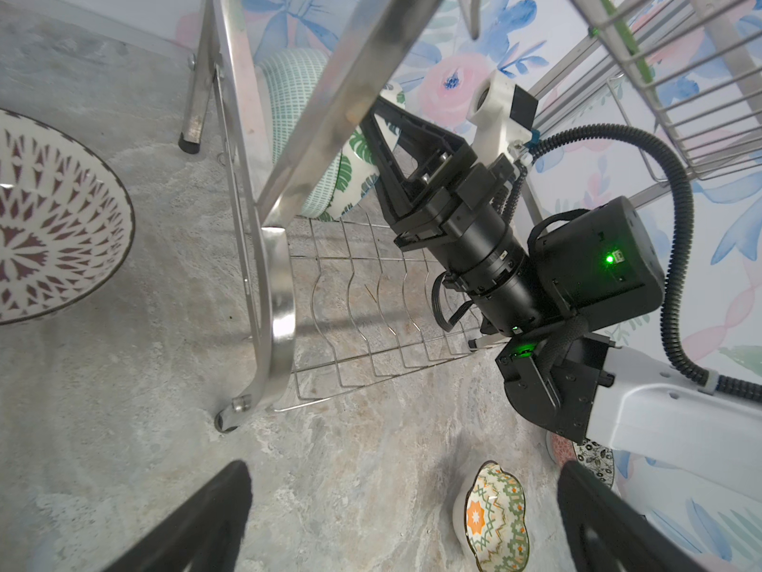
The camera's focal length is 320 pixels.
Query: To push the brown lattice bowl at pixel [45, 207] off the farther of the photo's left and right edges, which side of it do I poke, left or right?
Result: left
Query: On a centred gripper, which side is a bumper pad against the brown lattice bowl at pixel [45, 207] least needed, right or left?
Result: right
